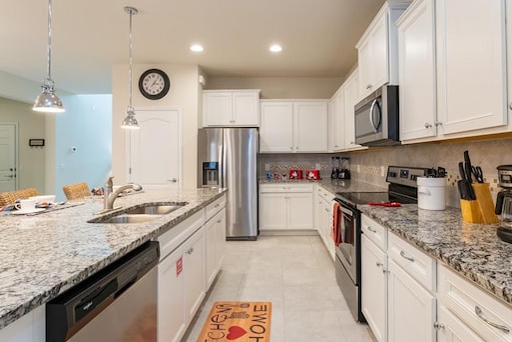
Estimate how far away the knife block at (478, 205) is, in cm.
141.3
